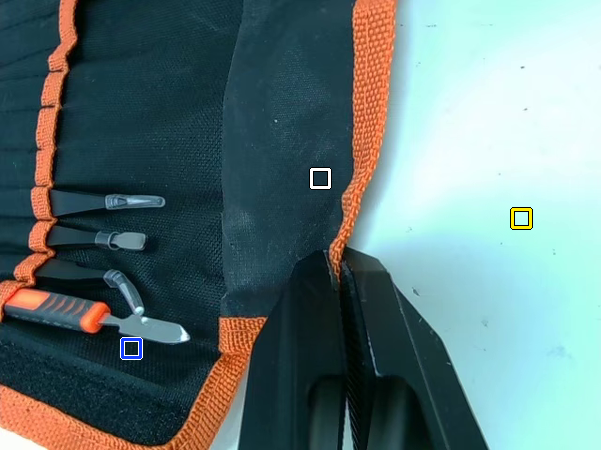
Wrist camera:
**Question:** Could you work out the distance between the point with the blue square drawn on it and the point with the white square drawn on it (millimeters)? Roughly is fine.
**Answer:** roughly 84 millimeters

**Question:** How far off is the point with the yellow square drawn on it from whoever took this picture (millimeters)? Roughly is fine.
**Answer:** roughly 92 millimeters

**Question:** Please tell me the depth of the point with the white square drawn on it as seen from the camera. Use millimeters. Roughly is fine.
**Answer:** roughly 102 millimeters

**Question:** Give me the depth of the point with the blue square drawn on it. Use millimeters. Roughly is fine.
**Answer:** roughly 122 millimeters

